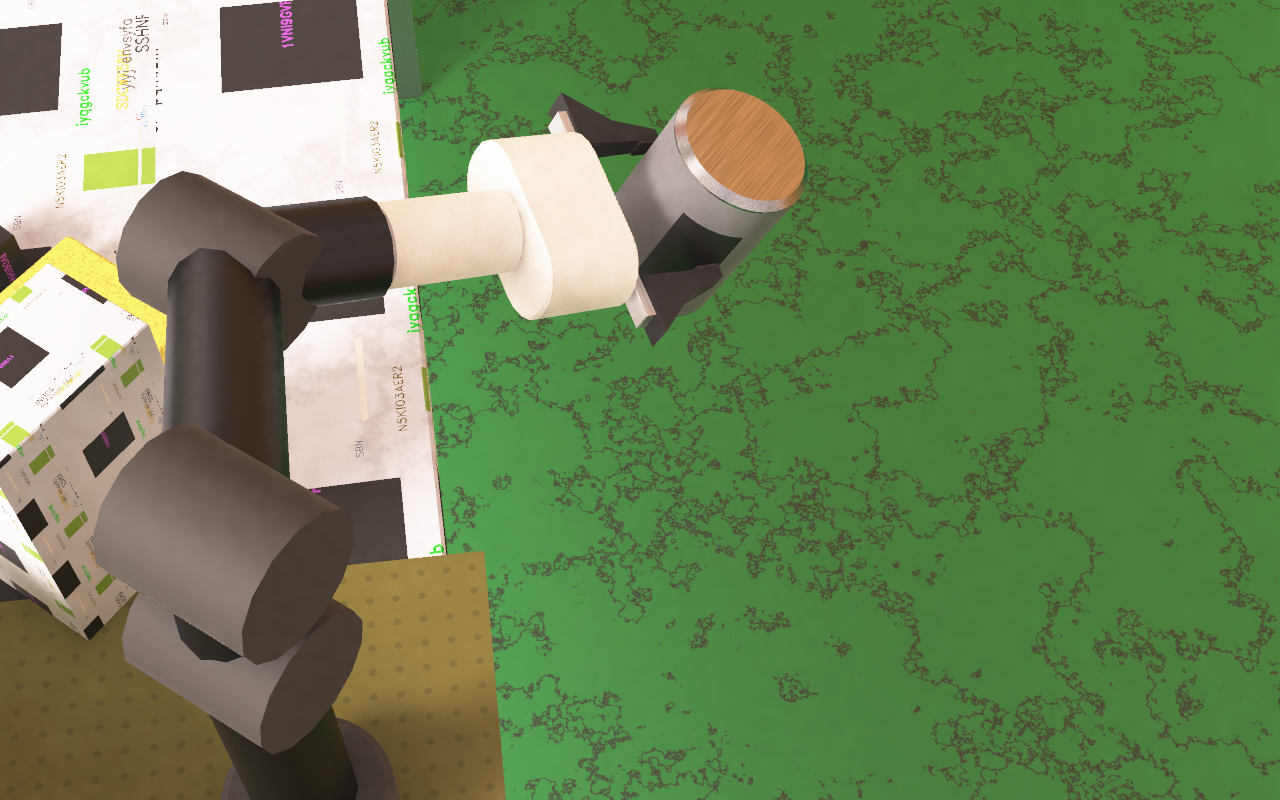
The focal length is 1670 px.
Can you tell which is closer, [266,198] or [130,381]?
[130,381]

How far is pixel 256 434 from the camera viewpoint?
23.95 inches

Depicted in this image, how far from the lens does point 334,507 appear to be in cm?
58.1

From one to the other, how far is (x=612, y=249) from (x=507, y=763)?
0.900 metres

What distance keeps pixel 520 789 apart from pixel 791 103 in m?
0.941

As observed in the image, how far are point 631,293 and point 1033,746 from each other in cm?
95.8

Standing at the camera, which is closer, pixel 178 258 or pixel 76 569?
pixel 178 258

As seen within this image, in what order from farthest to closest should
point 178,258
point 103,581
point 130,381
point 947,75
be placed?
point 947,75 → point 103,581 → point 130,381 → point 178,258

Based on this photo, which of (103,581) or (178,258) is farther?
(103,581)

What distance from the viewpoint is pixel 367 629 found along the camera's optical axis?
855 millimetres

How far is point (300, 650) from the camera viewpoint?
0.607 meters

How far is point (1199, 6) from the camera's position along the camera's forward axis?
7.176 feet

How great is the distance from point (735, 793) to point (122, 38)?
34.74 inches

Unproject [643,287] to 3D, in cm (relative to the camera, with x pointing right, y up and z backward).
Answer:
(0.2, 5.5, -81.5)

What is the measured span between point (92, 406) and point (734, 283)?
122.3 cm

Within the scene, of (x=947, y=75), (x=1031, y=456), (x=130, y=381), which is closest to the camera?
(x=130, y=381)

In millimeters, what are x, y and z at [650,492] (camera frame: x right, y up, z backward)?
(11, -97, -1758)

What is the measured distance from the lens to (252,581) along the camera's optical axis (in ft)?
1.817

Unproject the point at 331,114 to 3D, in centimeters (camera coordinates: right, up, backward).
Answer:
(-19.5, 18.0, -105.9)

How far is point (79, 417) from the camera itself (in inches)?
29.54

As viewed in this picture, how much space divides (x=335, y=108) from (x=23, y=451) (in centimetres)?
40.0

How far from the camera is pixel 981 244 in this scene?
76.95 inches

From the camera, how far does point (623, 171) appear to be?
2.012 meters
